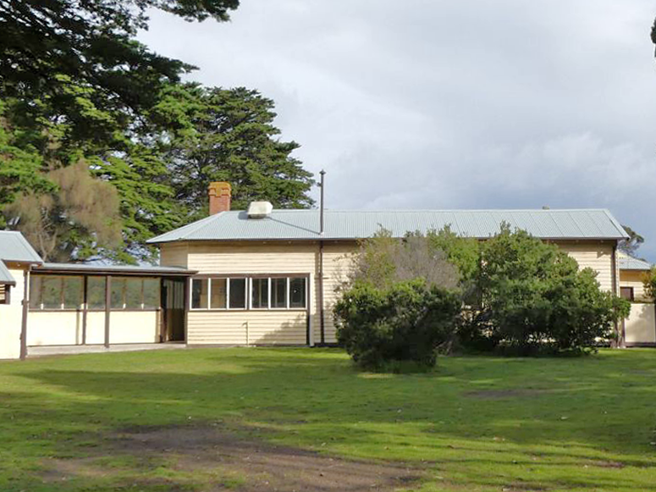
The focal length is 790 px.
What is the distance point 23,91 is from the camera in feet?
33.2

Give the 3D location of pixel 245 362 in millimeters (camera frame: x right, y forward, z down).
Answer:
(-2126, 20916, 3045)

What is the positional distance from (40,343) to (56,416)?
16569mm

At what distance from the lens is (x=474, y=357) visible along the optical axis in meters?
22.3

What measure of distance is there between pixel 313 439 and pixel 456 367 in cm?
1044

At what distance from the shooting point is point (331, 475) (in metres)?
6.99

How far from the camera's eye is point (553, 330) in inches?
889

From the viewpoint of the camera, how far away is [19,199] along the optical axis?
102 feet

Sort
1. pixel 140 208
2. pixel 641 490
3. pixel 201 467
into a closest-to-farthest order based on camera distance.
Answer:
pixel 641 490
pixel 201 467
pixel 140 208

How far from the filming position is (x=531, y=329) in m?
22.8

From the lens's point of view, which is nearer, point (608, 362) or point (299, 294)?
point (608, 362)

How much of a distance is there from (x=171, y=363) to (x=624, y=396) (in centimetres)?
1197

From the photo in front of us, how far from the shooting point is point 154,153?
4015 cm

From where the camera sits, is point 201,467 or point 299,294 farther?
point 299,294

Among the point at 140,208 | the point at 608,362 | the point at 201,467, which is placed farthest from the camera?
the point at 140,208

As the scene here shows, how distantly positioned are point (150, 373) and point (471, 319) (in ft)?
35.1

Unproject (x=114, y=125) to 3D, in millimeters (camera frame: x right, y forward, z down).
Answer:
(-2795, 10562, -1582)

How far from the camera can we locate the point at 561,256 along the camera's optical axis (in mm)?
24643

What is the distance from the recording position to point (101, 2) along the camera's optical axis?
30.8 feet

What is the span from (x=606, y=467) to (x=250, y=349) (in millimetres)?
20309

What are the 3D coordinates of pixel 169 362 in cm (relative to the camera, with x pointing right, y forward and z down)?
(-417, 2132, 307)

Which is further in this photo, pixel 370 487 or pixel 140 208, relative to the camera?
pixel 140 208

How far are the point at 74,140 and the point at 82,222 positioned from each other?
2359 cm
